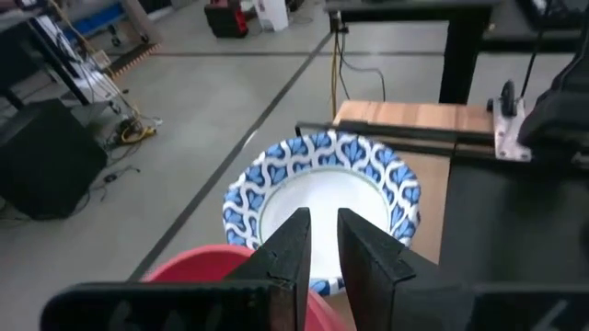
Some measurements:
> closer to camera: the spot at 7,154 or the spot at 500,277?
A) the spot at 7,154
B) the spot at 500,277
B
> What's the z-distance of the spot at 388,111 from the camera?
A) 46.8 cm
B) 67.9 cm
B
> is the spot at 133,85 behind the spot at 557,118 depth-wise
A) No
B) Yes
B
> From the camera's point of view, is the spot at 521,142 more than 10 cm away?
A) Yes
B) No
A
